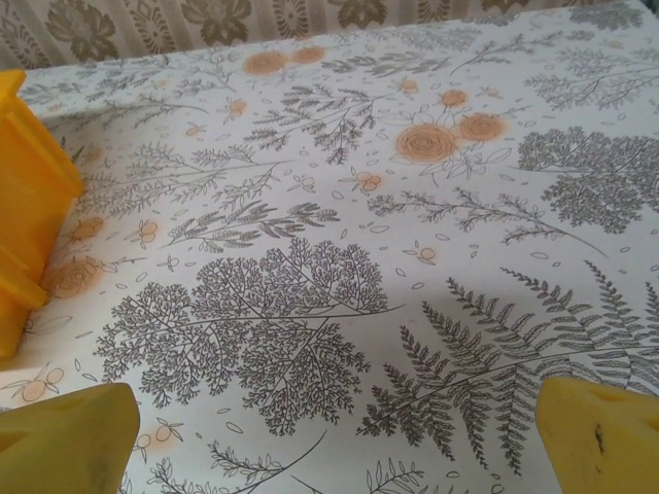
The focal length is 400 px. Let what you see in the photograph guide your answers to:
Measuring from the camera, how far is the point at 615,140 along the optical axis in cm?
25.9

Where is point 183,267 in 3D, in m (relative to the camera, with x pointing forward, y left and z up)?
(0.238, 0.088, -0.012)

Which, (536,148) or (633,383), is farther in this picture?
(536,148)

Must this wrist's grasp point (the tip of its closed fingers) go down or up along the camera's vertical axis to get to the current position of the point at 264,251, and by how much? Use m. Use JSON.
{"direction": "up", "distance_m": 0.033}

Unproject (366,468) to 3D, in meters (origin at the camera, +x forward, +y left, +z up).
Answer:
(0.165, -0.014, -0.092)

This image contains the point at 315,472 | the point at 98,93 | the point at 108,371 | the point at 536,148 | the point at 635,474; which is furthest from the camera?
the point at 98,93

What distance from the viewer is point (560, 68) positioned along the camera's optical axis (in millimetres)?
312

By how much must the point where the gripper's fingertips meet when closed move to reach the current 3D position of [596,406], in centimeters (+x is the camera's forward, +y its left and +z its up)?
(-1.8, -4.9, 0.6)

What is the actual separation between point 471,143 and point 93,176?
275 mm

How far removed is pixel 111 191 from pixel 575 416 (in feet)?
0.983

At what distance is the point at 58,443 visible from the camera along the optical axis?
2.70 inches

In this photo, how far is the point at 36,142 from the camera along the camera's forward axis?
0.243m

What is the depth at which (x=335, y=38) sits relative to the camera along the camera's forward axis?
377 millimetres

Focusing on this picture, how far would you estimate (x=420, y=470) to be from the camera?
16.2 centimetres

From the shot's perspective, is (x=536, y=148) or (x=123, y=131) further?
(x=123, y=131)

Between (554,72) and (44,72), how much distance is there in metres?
0.476

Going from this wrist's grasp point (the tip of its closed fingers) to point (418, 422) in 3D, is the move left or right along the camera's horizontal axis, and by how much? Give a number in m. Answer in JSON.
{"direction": "right", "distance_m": 0.036}

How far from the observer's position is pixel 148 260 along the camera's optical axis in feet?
0.800

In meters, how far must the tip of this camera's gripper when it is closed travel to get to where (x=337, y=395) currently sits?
0.097

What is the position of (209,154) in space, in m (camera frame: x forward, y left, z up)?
(0.296, 0.091, 0.068)

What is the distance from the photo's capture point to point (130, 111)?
1.126 feet

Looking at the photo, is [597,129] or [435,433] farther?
[597,129]

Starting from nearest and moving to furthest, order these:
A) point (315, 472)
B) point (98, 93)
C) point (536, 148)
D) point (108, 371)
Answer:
point (315, 472)
point (108, 371)
point (536, 148)
point (98, 93)

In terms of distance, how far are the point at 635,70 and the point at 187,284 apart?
1.163 ft

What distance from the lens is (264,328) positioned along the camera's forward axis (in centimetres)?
20.8

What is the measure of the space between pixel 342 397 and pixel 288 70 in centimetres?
28.5

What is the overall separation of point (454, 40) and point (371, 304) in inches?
10.64
